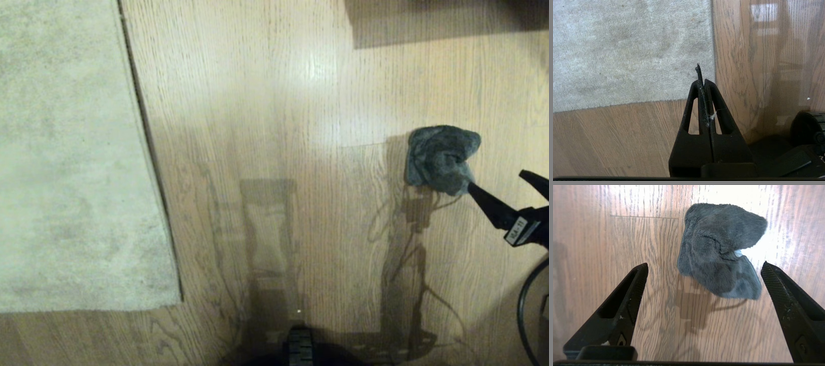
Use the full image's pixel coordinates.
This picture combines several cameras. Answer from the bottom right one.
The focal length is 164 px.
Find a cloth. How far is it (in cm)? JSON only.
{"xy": [717, 246], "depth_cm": 22.2}
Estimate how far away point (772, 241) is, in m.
0.27
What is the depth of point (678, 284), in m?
0.30
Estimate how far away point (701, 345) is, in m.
0.32
